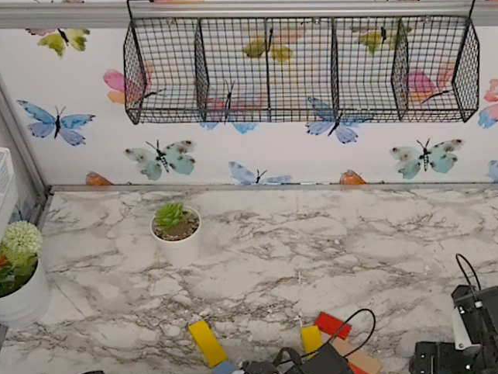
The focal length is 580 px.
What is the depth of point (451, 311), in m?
1.04
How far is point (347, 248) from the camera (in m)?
1.14
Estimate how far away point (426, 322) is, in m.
1.03
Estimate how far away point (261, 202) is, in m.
1.23
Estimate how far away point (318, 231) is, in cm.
116.6
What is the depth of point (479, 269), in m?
1.10
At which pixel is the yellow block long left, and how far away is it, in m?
(215, 355), 0.983 m
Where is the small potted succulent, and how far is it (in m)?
(176, 226), 1.058 m
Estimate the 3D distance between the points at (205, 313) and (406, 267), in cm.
38.6
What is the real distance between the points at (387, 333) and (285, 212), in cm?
33.9
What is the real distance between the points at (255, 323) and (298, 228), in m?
0.24
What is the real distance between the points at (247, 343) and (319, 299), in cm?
15.6
